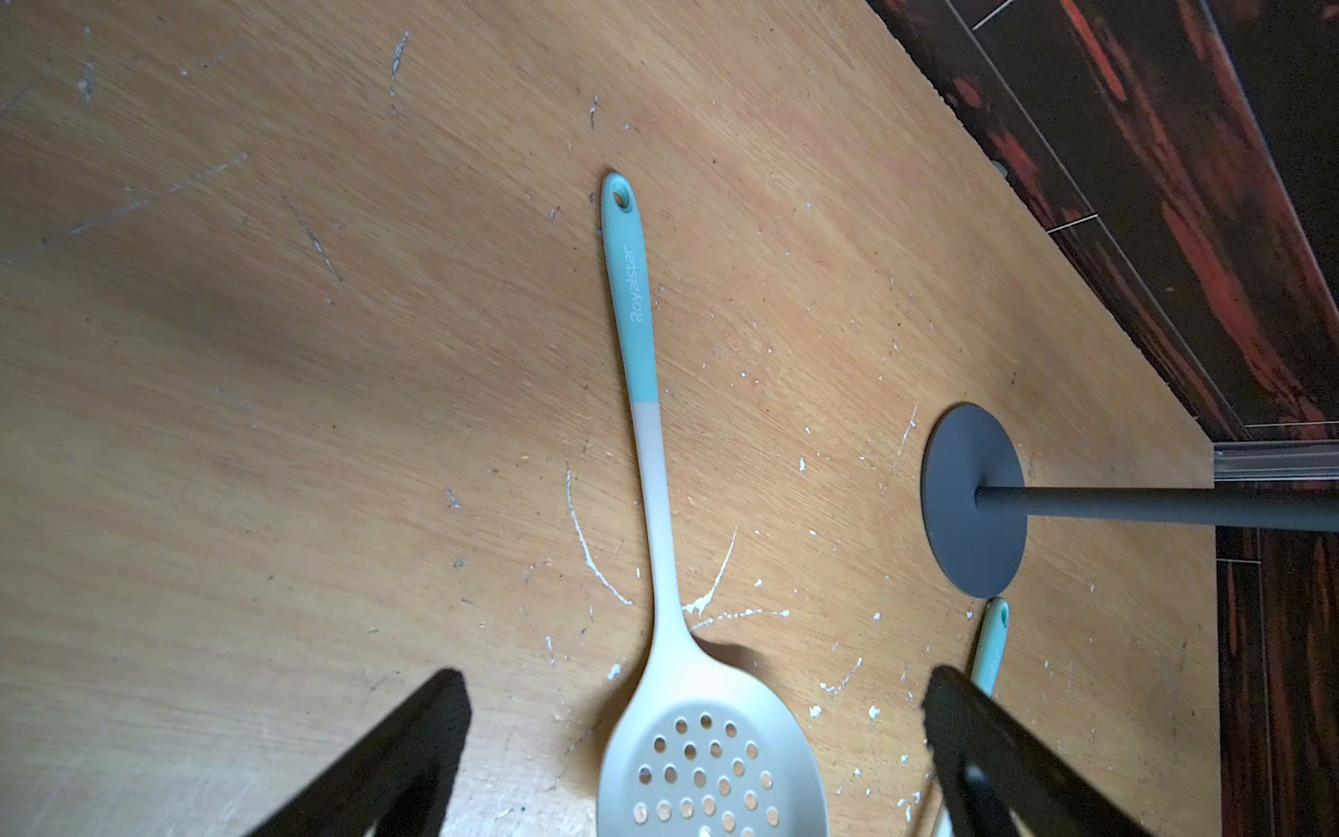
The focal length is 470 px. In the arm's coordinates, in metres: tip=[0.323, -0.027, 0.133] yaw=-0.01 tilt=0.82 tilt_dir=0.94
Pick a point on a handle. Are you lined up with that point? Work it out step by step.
Handle: at (621, 216)
Where the gripper would land if lowered straight down: (531, 596)
Offset right in the picture ≈ 0.030 m
Offset up in the picture ≈ 0.165 m
Picture right, in the arm's axes = (cos(yaw), sin(yaw)) = (cos(-0.01), sin(-0.01)) = (1.000, -0.010)
Picture up, in the arm's axes = (-sin(yaw), cos(yaw)) = (0.010, 1.000)
Move = offset right · picture right + offset up · picture up = 0.030 · (1.000, -0.010) + 0.165 · (0.010, 1.000) = (0.032, 0.165) m
New position = tip + move = (0.323, -0.027) + (0.032, 0.165) = (0.355, 0.138) m
Length of the move = √(0.032² + 0.165²) = 0.168 m
Lined up (within 0.02 m)? 0.168 ≥ 0.02, so no
